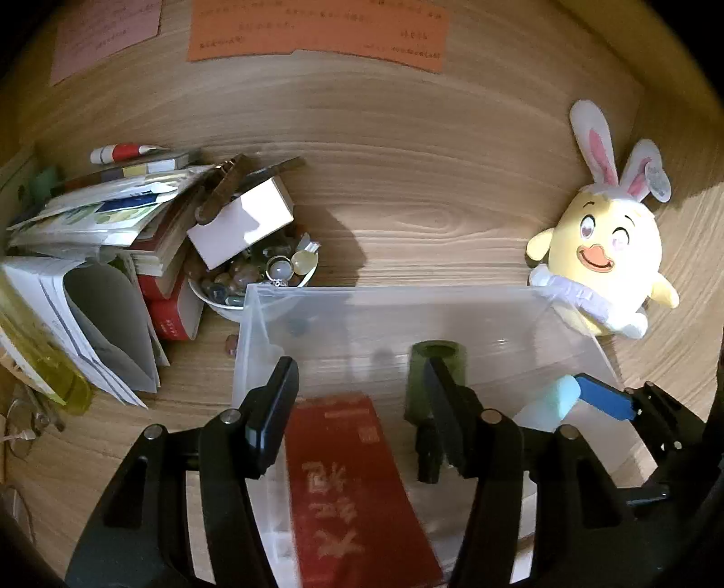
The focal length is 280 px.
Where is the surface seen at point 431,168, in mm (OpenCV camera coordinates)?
(67, -118, 240)

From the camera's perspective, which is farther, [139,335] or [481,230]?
[481,230]

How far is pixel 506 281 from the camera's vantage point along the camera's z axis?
341 millimetres

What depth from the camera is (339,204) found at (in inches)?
9.97

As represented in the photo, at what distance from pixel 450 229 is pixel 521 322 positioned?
128mm

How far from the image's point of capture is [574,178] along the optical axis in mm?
259

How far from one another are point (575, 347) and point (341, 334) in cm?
20.4

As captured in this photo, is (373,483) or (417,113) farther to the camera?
(417,113)

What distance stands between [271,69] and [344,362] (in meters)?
0.24

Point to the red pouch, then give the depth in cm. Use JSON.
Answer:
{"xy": [358, 489], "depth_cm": 10.2}

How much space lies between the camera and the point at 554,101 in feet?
0.62

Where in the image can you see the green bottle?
(417, 381)

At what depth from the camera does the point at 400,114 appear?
7.88 inches

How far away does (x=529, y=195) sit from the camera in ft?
0.90

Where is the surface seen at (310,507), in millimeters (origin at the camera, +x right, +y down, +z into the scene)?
(-22, 93, 92)

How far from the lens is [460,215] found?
0.928ft

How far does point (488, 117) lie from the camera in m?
0.21

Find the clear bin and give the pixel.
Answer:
(254, 317)

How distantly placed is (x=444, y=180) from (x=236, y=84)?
0.689 ft

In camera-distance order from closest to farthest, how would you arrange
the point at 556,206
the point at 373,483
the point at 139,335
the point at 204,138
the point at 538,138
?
the point at 373,483, the point at 139,335, the point at 204,138, the point at 538,138, the point at 556,206
